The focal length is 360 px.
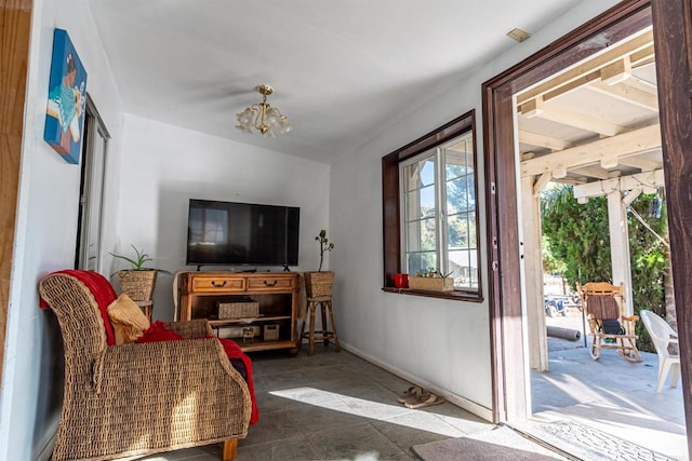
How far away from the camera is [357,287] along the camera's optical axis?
3938 mm

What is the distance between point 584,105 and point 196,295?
3907 mm

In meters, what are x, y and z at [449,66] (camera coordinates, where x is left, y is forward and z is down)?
(-0.70, 2.46, -1.12)

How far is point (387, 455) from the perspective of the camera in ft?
6.02

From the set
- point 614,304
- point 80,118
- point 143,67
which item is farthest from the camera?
point 614,304

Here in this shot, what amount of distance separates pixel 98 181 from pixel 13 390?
6.57 feet

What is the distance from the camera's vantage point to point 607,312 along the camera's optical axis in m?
4.29

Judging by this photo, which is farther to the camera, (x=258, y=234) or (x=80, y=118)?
(x=258, y=234)

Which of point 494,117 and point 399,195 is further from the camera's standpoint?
point 399,195

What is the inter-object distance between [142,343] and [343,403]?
4.58ft

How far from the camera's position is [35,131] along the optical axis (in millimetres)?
1396

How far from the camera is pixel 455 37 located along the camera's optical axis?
215 cm

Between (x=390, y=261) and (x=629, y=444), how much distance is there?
203 cm

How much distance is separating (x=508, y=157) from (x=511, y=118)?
0.28 m

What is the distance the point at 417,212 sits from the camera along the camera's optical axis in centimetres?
333

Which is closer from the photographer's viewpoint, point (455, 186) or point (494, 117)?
point (494, 117)

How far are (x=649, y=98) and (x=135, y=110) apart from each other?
461 centimetres

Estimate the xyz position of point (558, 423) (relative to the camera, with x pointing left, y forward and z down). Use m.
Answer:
(-1.29, 2.20, 1.18)

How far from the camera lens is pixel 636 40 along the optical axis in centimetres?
212

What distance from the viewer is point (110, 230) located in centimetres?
332

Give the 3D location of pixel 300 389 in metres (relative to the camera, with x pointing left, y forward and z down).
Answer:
(0.35, 2.79, 1.23)

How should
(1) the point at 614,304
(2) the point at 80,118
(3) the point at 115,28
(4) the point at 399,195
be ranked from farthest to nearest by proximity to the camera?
1. (1) the point at 614,304
2. (4) the point at 399,195
3. (3) the point at 115,28
4. (2) the point at 80,118

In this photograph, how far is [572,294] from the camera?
23.7ft
